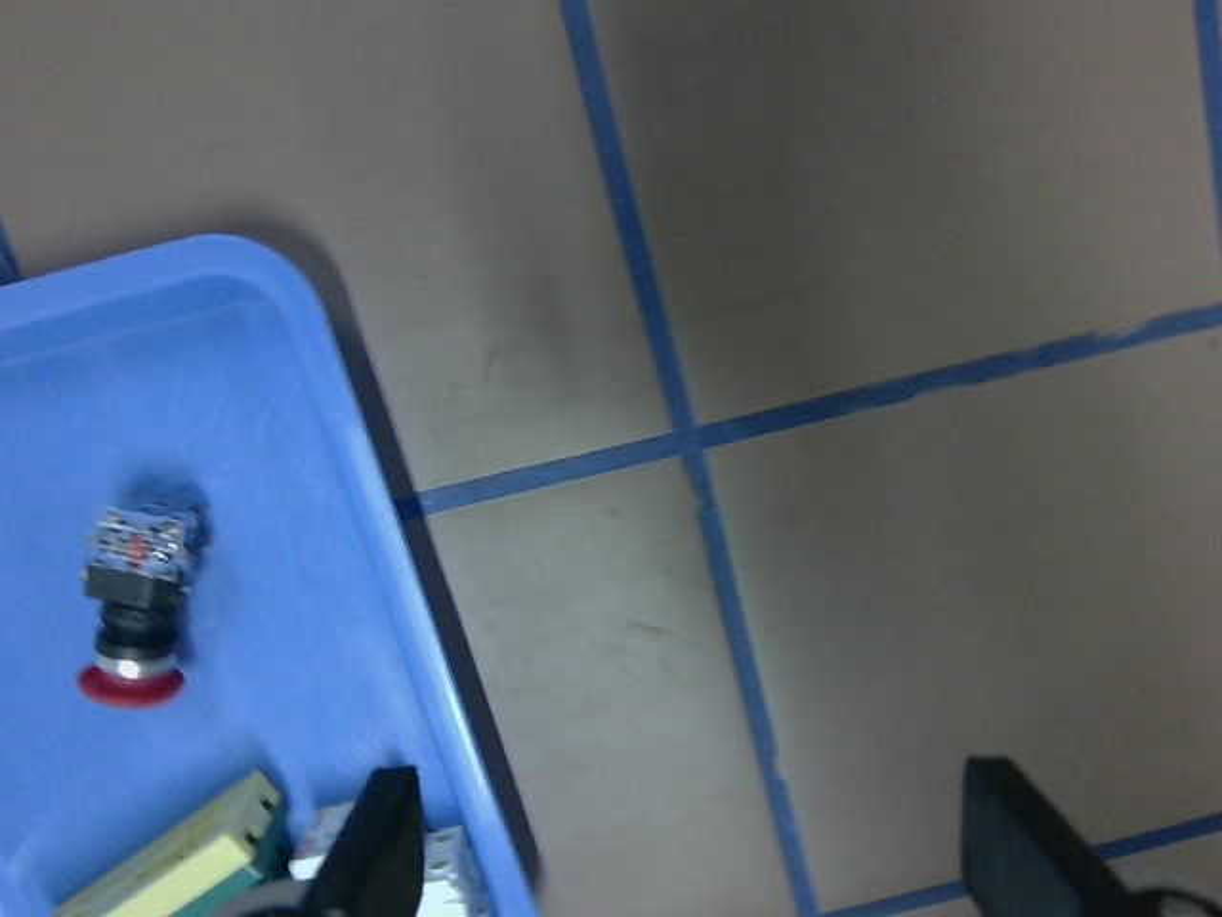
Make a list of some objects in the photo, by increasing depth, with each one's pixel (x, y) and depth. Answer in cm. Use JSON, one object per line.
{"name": "black and red component", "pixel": [142, 562], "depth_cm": 33.8}
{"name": "blue plastic tray", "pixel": [316, 661], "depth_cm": 35.6}

